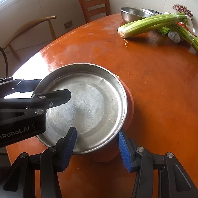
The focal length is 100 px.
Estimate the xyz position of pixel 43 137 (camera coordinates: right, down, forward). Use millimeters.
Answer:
(-75, 51, 116)

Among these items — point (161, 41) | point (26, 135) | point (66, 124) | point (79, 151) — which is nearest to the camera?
point (26, 135)

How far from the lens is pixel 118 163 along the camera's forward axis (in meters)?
0.135

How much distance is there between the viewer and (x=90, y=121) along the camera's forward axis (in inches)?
5.18

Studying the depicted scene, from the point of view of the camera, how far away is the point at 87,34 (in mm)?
289

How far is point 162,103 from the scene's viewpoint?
0.594 ft

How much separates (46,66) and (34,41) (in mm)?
773

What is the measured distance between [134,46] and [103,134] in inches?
10.41

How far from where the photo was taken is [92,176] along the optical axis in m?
0.125

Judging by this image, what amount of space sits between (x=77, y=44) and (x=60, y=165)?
0.960ft

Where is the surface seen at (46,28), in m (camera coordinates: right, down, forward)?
(-0.471, -0.649, 0.674)

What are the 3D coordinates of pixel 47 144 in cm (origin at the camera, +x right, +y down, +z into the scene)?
(-6.4, 5.6, 10.7)

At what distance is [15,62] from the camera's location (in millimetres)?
624

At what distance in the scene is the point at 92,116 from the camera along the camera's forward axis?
0.440ft

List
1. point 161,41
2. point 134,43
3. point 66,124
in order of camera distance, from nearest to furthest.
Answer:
1. point 66,124
2. point 134,43
3. point 161,41

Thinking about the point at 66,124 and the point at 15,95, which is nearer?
the point at 66,124

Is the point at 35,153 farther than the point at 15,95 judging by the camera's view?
No

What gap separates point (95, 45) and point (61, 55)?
97 millimetres

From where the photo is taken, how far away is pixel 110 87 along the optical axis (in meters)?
0.147

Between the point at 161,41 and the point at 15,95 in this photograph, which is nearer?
the point at 15,95

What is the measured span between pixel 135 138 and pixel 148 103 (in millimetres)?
73

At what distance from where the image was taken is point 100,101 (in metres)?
0.142

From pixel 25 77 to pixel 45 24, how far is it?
0.794 m
